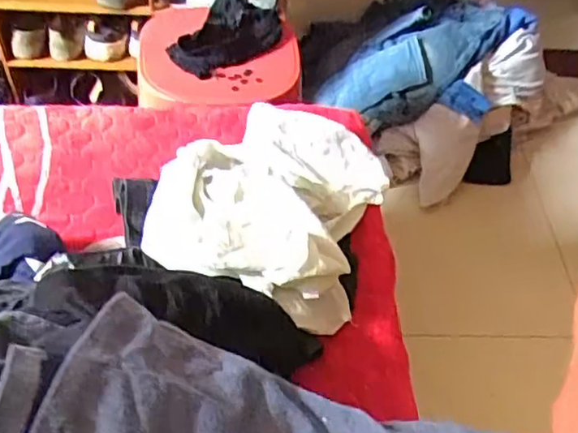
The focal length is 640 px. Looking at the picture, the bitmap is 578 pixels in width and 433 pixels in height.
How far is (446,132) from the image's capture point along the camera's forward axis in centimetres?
159.0

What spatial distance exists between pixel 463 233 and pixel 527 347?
0.326m

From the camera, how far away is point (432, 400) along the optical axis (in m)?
1.382

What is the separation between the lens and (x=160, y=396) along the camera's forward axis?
423mm

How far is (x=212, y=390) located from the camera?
0.452 meters

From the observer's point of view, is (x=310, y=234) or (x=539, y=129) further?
(x=539, y=129)

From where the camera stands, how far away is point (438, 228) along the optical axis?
1.582 metres

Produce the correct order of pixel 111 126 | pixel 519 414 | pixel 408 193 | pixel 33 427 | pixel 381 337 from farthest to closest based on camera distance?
1. pixel 408 193
2. pixel 519 414
3. pixel 111 126
4. pixel 381 337
5. pixel 33 427

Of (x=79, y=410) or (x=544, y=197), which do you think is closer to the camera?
(x=79, y=410)

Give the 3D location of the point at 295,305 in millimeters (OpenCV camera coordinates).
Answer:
(8, 106, 754)

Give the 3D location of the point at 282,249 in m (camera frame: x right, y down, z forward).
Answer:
(-0.008, 0.039, 0.752)

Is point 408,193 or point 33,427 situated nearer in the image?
point 33,427

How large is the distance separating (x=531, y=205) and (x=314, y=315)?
3.642ft

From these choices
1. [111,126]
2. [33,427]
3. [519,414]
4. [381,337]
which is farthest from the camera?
[519,414]

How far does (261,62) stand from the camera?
3.797 feet

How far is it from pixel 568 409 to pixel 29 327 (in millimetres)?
463

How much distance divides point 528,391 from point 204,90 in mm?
955

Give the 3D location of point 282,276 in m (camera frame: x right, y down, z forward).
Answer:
(-0.008, 0.070, 0.738)

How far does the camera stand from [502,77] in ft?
5.604

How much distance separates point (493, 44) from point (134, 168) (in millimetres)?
1117

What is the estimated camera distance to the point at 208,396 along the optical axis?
17.46 inches

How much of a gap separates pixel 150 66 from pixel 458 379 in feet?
2.982

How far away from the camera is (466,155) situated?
1.616m
